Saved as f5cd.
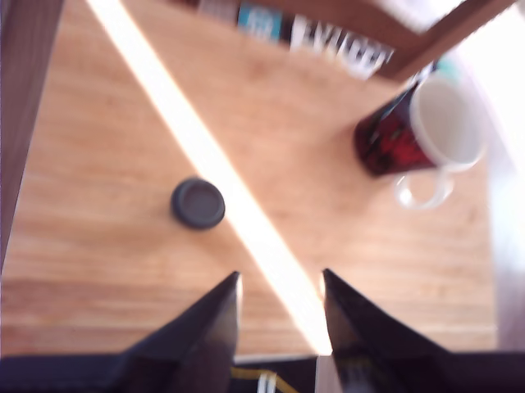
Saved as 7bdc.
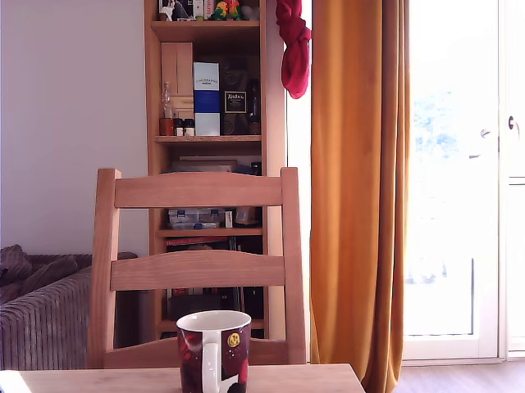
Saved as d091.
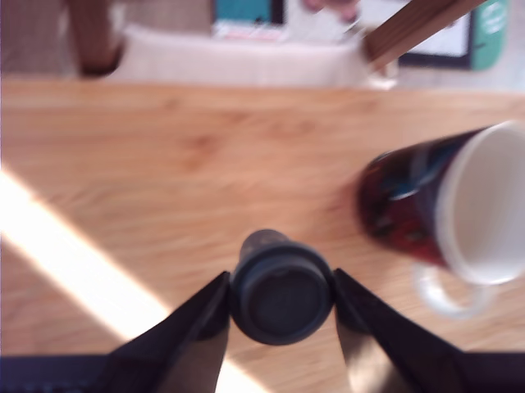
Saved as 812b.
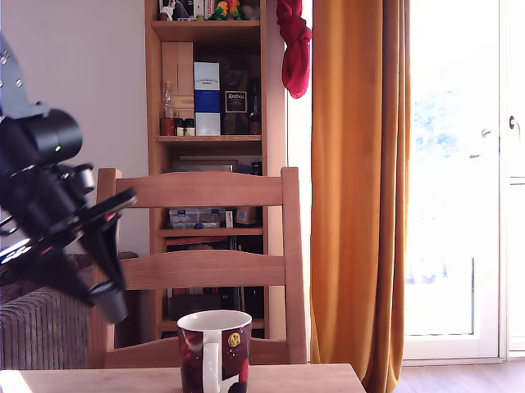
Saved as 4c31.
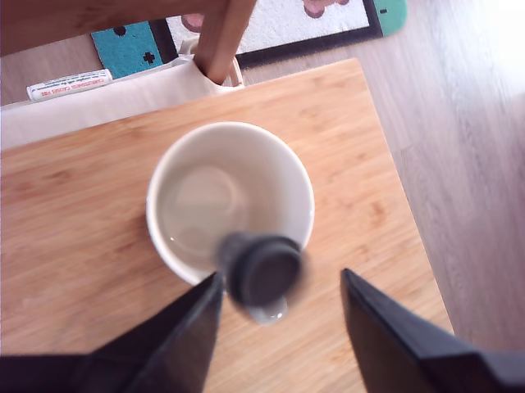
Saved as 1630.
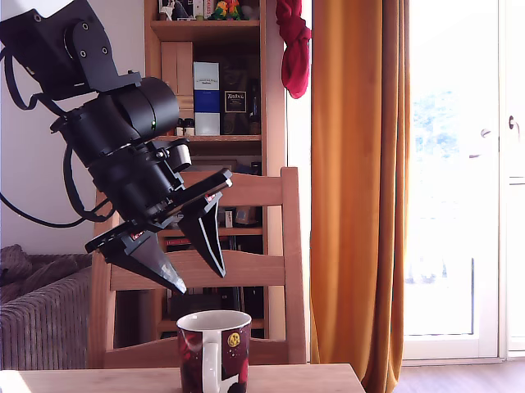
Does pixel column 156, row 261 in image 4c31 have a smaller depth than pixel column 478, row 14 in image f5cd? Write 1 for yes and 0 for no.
1
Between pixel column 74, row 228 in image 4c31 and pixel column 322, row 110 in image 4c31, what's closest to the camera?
pixel column 74, row 228 in image 4c31
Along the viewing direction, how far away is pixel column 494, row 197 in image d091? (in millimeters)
224 mm
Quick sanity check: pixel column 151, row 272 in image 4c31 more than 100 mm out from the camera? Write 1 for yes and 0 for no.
1
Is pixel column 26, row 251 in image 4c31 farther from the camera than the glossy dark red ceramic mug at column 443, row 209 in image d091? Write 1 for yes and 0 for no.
1
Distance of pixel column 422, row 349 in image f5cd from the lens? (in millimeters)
77 mm
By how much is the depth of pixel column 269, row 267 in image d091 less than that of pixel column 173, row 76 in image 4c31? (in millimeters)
297 mm
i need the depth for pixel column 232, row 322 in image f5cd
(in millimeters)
117 mm
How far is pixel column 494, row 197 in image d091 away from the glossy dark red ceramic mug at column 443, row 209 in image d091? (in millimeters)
70 mm
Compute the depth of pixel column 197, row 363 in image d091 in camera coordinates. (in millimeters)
94 mm
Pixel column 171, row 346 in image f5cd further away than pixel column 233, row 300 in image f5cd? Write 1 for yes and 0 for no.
0
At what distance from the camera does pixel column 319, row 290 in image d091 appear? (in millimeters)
113 mm
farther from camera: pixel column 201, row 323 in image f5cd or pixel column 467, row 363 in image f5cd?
pixel column 201, row 323 in image f5cd
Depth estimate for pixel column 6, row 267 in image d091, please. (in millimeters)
191 mm
